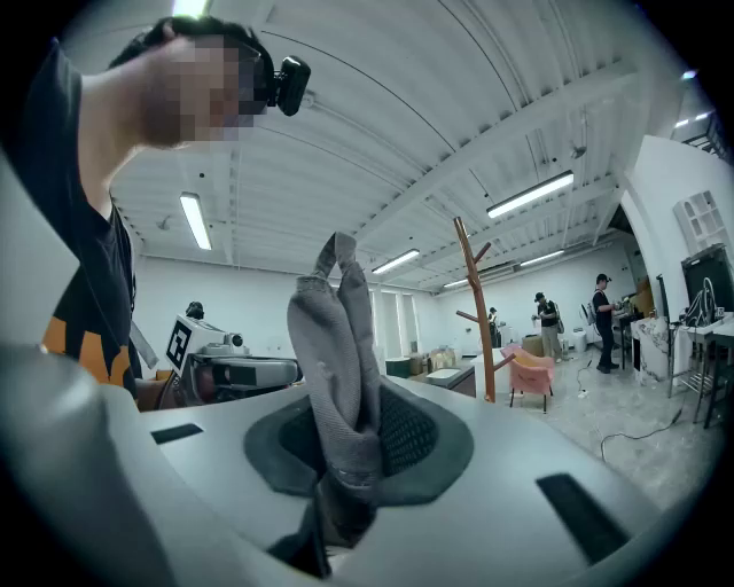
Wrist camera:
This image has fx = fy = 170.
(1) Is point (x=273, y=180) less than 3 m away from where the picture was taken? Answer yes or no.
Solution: Yes
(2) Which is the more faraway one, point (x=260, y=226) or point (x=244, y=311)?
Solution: Point (x=244, y=311)
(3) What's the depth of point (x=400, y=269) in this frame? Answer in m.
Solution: Approximately 4.52 m
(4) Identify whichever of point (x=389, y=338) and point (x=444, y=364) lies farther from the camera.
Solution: Point (x=389, y=338)
